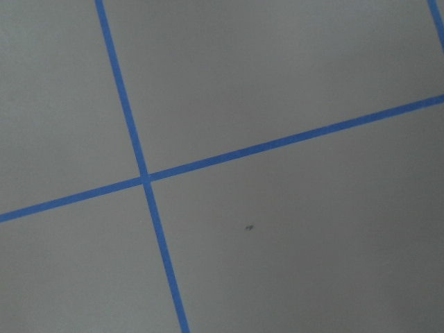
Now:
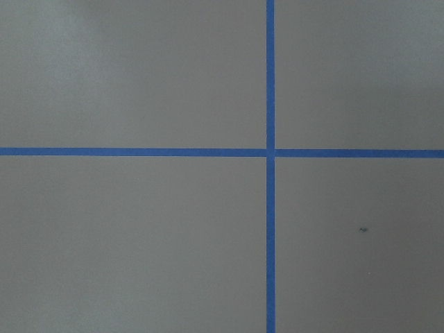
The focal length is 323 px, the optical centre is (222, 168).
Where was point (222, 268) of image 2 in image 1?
[129, 300]
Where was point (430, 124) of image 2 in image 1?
[286, 111]
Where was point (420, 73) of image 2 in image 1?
[265, 65]
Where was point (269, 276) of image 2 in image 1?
[174, 294]
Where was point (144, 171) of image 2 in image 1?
[32, 229]
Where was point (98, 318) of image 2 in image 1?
out of view
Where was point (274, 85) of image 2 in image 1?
[132, 114]
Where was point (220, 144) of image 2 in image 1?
[96, 184]
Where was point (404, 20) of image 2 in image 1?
[238, 17]
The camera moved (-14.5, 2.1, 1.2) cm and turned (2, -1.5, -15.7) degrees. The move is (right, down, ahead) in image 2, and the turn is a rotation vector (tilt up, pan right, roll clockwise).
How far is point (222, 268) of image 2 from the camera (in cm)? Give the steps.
In image 1: (129, 300)
Lens distortion: small
With the camera's turn undone = (129, 300) rotated by (-2, 1.5, 15.7) degrees = (103, 283)
Disparity in x = 103 - 222 = -119 px
Pixels from centre = 103 - 222 = -119 px
Depth = (focal length * move right - pixels from centre * move ahead) / disparity = (323 * (-14.5) - (-119) * 1.2) / (-119) = (-4683.5 - (-142.8)) / (-119) = -4540.7 / (-119) = 38.2 cm
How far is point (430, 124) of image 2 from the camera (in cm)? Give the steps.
In image 1: (286, 111)
Lens distortion: small
With the camera's turn undone = (286, 111) rotated by (-2, 1.5, 15.7) degrees = (306, 143)
Disparity in x = 306 - 430 = -124 px
Pixels from centre = 306 - 222 = 84 px
Depth = (focal length * move right - pixels from centre * move ahead) / disparity = (323 * (-14.5) - 84 * 1.2) / (-124) = (-4683.5 - 100.8) / (-124) = -4784.3 / (-124) = 38.6 cm
